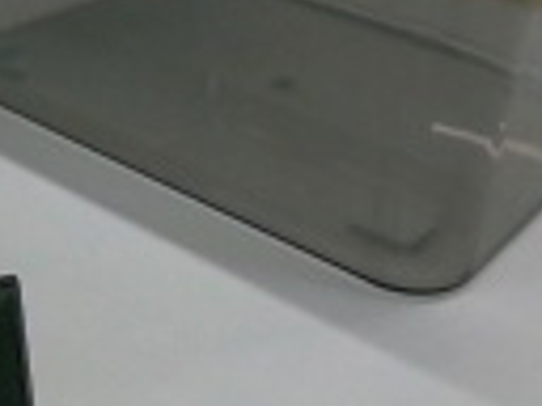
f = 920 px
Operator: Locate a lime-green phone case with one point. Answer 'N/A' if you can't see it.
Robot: N/A
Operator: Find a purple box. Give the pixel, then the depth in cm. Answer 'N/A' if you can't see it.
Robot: N/A
